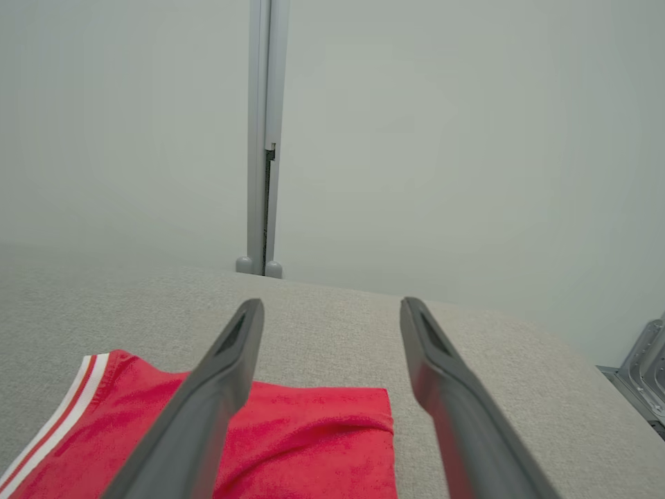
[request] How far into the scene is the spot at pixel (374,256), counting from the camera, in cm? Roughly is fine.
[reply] About 77 cm
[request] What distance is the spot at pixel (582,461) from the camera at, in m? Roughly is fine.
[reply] About 0.26 m
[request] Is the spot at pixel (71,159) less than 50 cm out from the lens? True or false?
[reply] False
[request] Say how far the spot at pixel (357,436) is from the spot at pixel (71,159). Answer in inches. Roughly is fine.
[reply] About 33 in
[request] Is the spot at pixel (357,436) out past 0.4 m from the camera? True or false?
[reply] False
